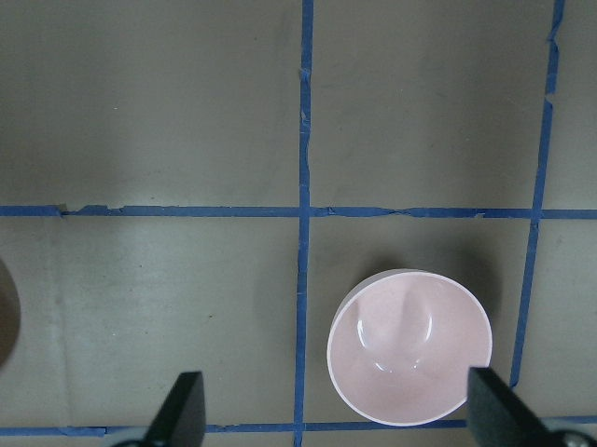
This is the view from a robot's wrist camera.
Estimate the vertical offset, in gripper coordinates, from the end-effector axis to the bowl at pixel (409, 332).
Down: 8.3 cm
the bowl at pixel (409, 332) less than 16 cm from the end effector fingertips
No
